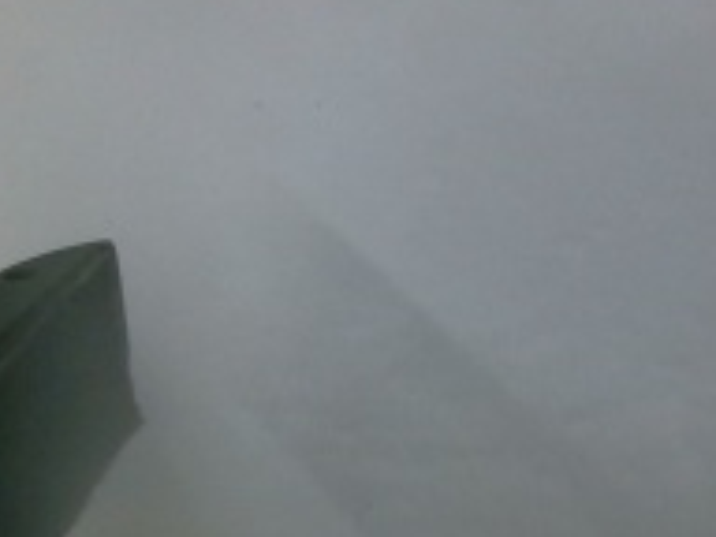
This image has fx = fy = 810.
Measured from the camera, the surface at 35,102 is six inches away.
The surface at 527,136 is at a depth of five inches.
The distance between the lens and the surface at 374,348 is five inches.
Between the surface at 639,300 and the surface at 113,274, the one that comes first in depth is the surface at 113,274.
Seen from the camera, the surface at 486,494 lies at a depth of four inches.
Relative to the camera, the surface at 296,348 sits at a depth of five inches.
